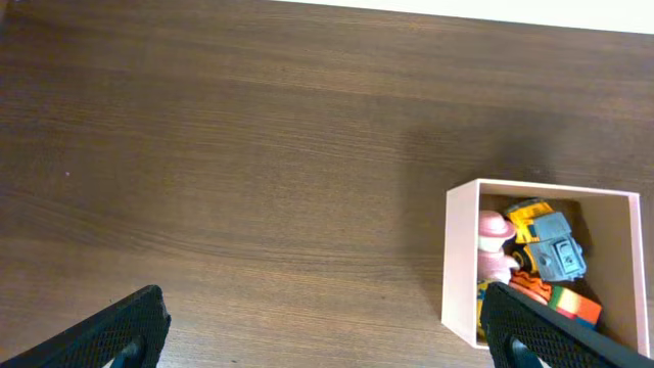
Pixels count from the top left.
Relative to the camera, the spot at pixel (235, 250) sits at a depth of 48 cm.
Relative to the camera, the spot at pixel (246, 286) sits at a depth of 47 cm.
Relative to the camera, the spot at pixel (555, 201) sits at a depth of 47 cm.
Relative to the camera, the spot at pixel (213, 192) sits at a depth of 49 cm.
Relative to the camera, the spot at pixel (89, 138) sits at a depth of 51 cm.
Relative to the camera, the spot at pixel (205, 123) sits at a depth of 51 cm.
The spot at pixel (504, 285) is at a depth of 9 cm.
